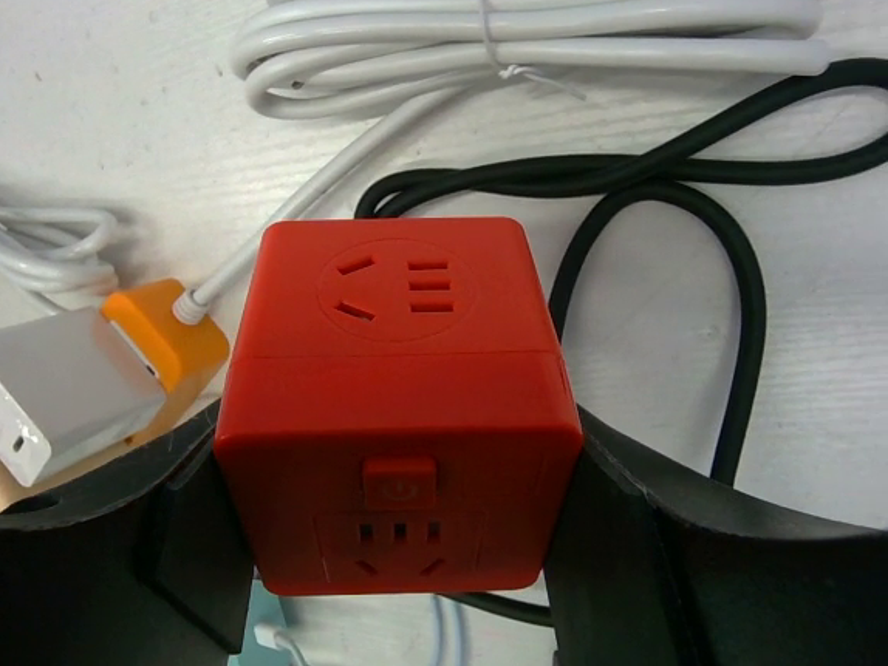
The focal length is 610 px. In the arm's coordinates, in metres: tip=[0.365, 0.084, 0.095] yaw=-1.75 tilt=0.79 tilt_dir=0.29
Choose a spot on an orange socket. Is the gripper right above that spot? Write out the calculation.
Orange socket: pixel (184, 356)
Going straight down, the gripper lands at: (399, 393)
Error right in the image: about -0.125 m
Error up in the image: about -0.018 m (as if seen from straight overhead; perspective puts the point's pixel above the landing spot)
Image right, in the arm's axes = (cos(yaw), sin(yaw)) = (cos(-1.75), sin(-1.75)) = (-0.178, -0.984)
Image up, in the arm's axes = (-sin(yaw), cos(yaw)) = (0.984, -0.178)
Move = error right * image right + error up * image up = -0.125 * (-0.178, -0.984) + (-0.018) * (0.984, -0.178) = (0.005, 0.126) m
New position = tip + move = (0.365, 0.084) + (0.005, 0.126) = (0.370, 0.210) m
Length of the move = sqrt(0.005^2 + 0.126^2) = 0.126 m
Lined up (within 0.02 m)? 0.126 >= 0.02, so no
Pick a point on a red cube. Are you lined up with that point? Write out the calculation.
Red cube: pixel (398, 445)
Going straight down, the gripper lands at: (399, 393)
Error right in the image: about 0.022 m
Error up in the image: about 0.008 m (as if seen from straight overhead; perspective puts the point's pixel below the landing spot)
Image right, in the arm's axes = (cos(yaw), sin(yaw)) = (cos(-1.75), sin(-1.75)) = (-0.178, -0.984)
Image up, in the arm's axes = (-sin(yaw), cos(yaw)) = (0.984, -0.178)
Move = error right * image right + error up * image up = 0.022 * (-0.178, -0.984) + 0.008 * (0.984, -0.178) = (0.004, -0.023) m
New position = tip + move = (0.365, 0.084) + (0.004, -0.023) = (0.369, 0.061) m
Length of the move = sqrt(0.004^2 + (-0.023)^2) = 0.023 m
Lined up (within 0.02 m)? 0.023 >= 0.02, so no
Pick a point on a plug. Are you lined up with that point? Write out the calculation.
Plug: pixel (54, 388)
Going straight down, the gripper lands at: (399, 393)
Error right in the image: about -0.145 m
Error up in the image: about -0.021 m
Image right, in the arm's axes = (cos(yaw), sin(yaw)) = (cos(-1.75), sin(-1.75)) = (-0.178, -0.984)
Image up, in the arm's axes = (-sin(yaw), cos(yaw)) = (0.984, -0.178)
Move = error right * image right + error up * image up = -0.145 * (-0.178, -0.984) + (-0.021) * (0.984, -0.178) = (0.005, 0.146) m
New position = tip + move = (0.365, 0.084) + (0.005, 0.146) = (0.370, 0.230) m
Length of the move = sqrt(0.005^2 + 0.146^2) = 0.146 m
Lined up (within 0.02 m)? 0.146 >= 0.02, so no
